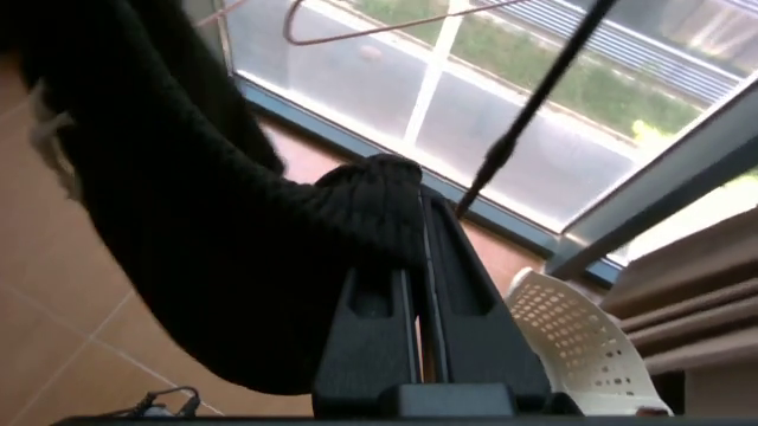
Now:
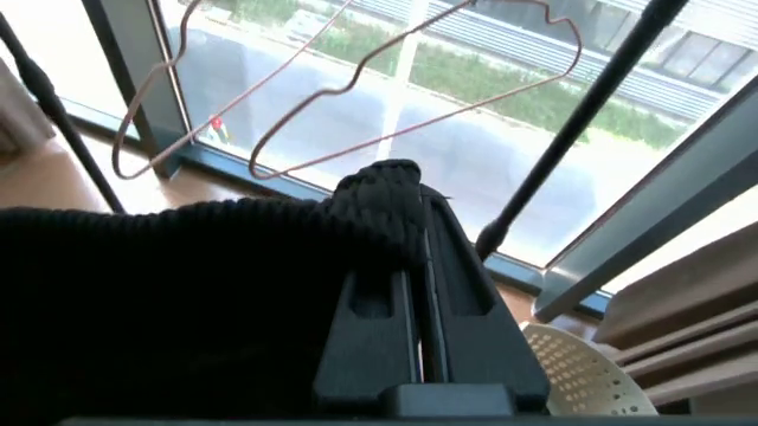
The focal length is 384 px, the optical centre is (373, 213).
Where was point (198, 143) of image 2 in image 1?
[237, 76]
